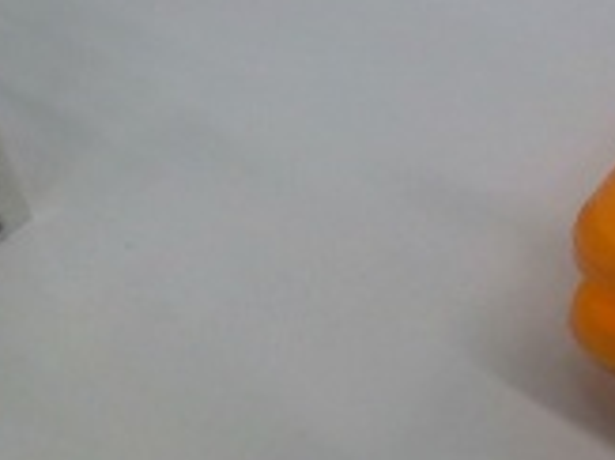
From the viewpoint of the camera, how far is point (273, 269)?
0.252m

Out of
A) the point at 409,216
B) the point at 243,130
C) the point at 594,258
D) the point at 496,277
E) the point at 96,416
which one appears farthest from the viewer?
the point at 243,130

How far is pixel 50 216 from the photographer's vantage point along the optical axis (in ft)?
0.918

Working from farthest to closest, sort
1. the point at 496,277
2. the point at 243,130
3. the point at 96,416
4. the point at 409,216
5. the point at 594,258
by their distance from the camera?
1. the point at 243,130
2. the point at 409,216
3. the point at 496,277
4. the point at 96,416
5. the point at 594,258

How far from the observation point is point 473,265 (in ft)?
0.813

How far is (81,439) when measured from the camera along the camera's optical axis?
212mm

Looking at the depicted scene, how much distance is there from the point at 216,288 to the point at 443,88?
0.121 metres

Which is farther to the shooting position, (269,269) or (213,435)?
(269,269)

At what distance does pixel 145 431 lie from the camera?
21.2 cm

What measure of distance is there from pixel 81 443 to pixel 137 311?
0.157 ft

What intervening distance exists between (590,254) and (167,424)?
11.2 cm

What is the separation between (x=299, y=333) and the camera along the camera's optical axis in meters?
0.233

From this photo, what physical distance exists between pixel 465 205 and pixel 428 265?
29 mm

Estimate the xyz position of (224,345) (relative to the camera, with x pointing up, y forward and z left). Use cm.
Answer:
(-3.3, 23.2, 2.4)

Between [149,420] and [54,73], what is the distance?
7.44 inches

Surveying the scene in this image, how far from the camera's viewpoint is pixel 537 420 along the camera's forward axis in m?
0.208

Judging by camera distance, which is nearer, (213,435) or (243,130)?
(213,435)

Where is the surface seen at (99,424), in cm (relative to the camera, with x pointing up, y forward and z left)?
(-5.3, 21.5, 5.7)

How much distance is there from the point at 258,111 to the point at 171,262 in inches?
3.20

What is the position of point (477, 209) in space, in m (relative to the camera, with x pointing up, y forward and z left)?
(0.006, 0.266, -0.051)

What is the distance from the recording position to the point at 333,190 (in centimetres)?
27.7

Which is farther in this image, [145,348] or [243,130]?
[243,130]

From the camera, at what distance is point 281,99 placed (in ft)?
1.038
